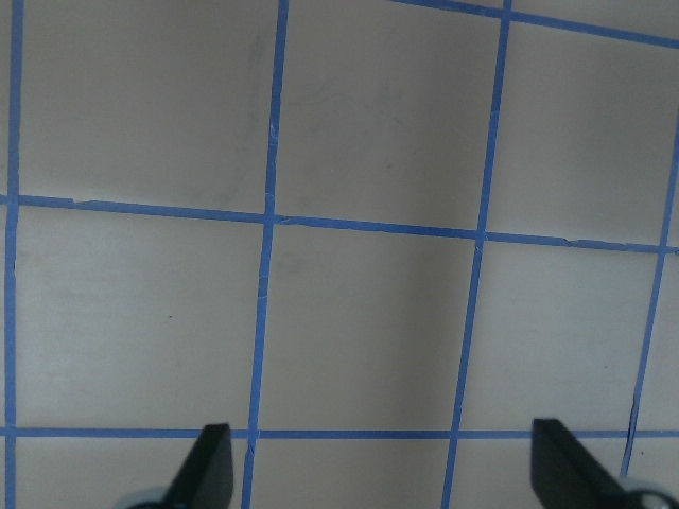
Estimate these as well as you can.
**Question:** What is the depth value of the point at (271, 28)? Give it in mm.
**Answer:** 483 millimetres

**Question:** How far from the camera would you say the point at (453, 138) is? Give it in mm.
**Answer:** 527 millimetres

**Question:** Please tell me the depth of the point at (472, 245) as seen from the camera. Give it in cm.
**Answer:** 54.6 centimetres

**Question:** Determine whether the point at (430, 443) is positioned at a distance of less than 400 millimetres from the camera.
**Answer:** No

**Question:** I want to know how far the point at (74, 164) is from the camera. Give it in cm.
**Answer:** 47.1 centimetres

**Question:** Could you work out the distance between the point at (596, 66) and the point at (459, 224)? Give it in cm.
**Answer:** 23.2 centimetres

